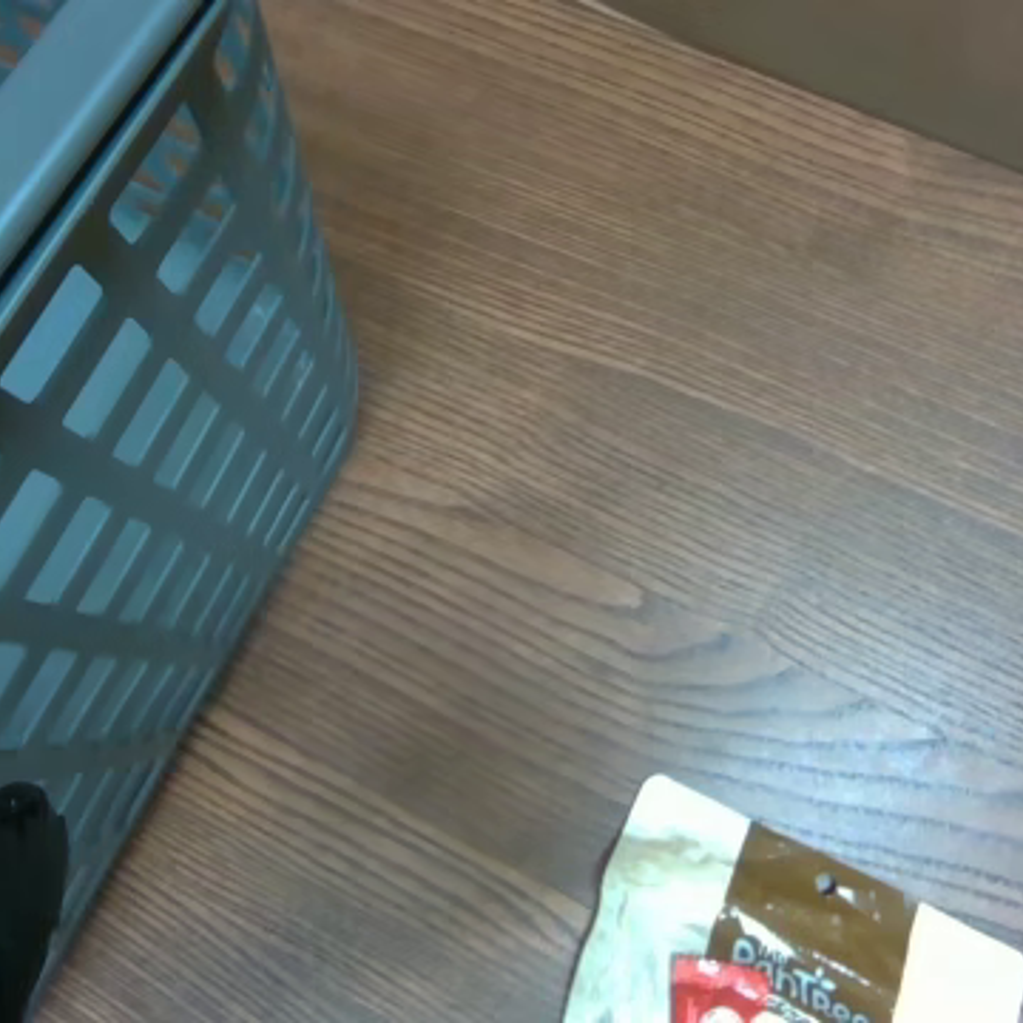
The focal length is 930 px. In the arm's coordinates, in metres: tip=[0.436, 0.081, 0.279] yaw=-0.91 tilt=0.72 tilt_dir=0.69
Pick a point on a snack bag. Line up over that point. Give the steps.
Snack bag: at (731, 896)
Going straight down, the gripper lands at: (555, 786)
Offset right in the image ≈ 0.067 m
Offset up in the image ≈ -0.039 m
Image right, in the arm's axes = (cos(yaw), sin(yaw)) = (cos(-0.91), sin(-0.91)) = (0.614, -0.790)
Image up, in the arm's axes = (-sin(yaw), cos(yaw)) = (0.790, 0.614)
Move = offset right × image right + offset up × image up = 0.067 × (0.614, -0.790) + (-0.039) × (0.790, 0.614) = (0.010, -0.077) m
Target = tip + move = (0.436, 0.081) + (0.010, -0.077) = (0.446, 0.004) m
Distance to move = √(0.010² + (-0.077)²) = 0.078 m
Lined up already (within 0.02 m)? 0.078 ≥ 0.02, so no
